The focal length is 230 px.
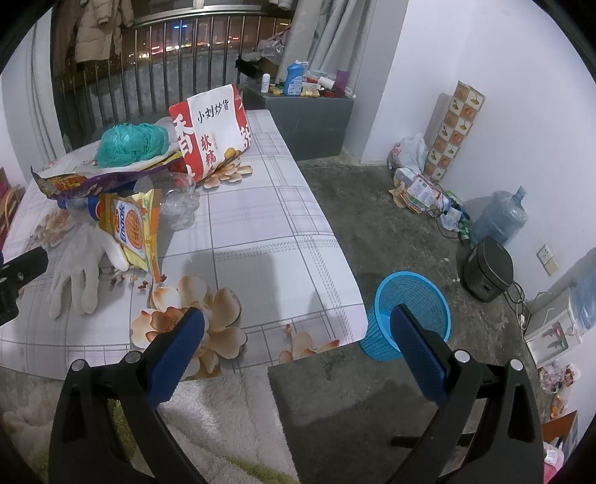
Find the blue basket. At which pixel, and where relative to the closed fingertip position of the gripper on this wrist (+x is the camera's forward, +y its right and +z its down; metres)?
(430, 305), offset (0.468, 0.412, 0.142)

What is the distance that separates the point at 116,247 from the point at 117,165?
9.5cm

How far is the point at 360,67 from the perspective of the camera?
3.467ft

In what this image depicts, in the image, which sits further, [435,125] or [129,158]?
[435,125]

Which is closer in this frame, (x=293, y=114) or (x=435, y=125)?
(x=293, y=114)

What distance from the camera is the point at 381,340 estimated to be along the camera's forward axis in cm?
52.1

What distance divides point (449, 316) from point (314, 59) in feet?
4.937

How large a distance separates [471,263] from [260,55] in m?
1.892

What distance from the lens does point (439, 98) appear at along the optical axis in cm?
109.2

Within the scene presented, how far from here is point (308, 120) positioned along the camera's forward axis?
109.0cm

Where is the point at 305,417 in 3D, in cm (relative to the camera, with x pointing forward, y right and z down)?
(51.5, 2.9, 48.1)

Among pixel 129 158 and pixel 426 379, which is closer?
pixel 426 379

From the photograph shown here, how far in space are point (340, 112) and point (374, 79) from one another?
313mm

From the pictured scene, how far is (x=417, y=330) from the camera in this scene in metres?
0.080

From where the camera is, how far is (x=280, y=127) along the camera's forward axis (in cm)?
105.8

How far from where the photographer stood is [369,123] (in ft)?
3.905

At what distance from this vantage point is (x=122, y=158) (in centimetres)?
19.5

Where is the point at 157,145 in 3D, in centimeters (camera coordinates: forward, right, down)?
(23.5, -17.5, -13.0)
